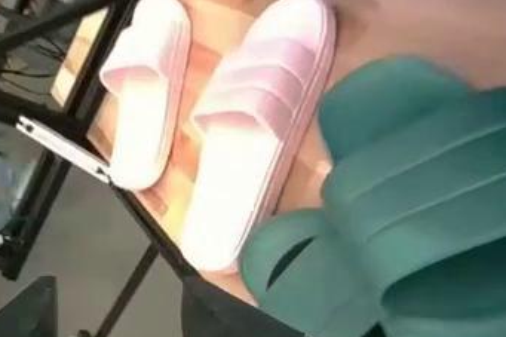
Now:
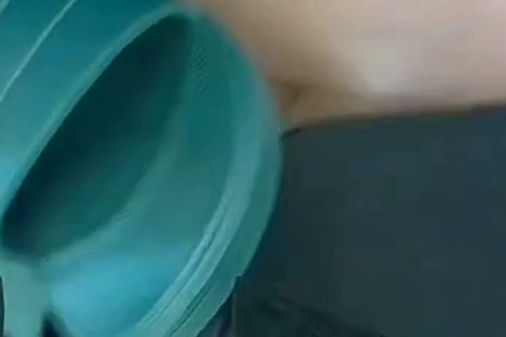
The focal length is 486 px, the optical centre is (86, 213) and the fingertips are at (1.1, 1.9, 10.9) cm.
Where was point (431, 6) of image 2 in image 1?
out of view
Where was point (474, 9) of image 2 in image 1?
out of view
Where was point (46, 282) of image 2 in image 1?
[398, 334]
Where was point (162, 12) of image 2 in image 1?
out of view
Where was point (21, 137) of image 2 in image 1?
[450, 233]
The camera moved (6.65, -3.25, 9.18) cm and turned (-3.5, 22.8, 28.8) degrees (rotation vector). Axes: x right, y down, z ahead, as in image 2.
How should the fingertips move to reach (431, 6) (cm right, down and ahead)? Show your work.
In image 1: out of view, so can't triangulate
Depth ≈ 17.2 cm
Right of the camera ≈ 12.4 cm
Down from the camera ≈ -7.4 cm
Offset = (right, down, depth) - fingertips = (12.4, -7.4, 17.2) - (1.1, 1.9, 10.9) = (11.3, -9.3, 6.3) cm
Between the fingers? no
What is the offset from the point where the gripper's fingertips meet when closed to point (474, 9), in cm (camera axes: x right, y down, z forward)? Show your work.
In image 1: out of view, so can't triangulate
Depth ≈ 16.5 cm
Right of the camera ≈ 13.4 cm
Down from the camera ≈ -7.0 cm
Offset = (right, down, depth) - fingertips = (13.4, -7.0, 16.5) - (1.1, 1.9, 10.9) = (12.3, -8.9, 5.6) cm
Between the fingers? no
